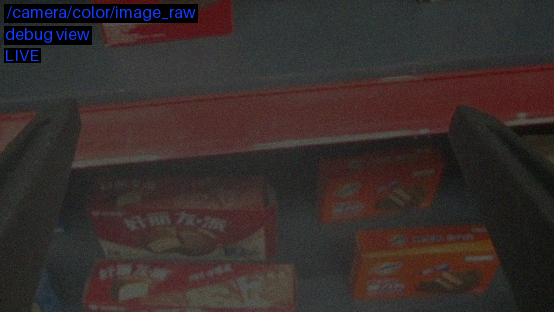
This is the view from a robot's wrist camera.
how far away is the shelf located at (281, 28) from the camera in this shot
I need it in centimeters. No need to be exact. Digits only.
36

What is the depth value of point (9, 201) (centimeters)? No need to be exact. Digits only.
8

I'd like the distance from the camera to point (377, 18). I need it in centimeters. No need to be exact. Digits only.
37

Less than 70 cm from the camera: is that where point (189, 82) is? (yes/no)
Yes.

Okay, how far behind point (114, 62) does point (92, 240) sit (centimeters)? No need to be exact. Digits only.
38

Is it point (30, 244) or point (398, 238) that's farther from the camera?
point (398, 238)

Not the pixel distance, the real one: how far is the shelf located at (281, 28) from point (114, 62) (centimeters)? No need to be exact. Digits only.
13

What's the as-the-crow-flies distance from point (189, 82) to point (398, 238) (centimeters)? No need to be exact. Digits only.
40

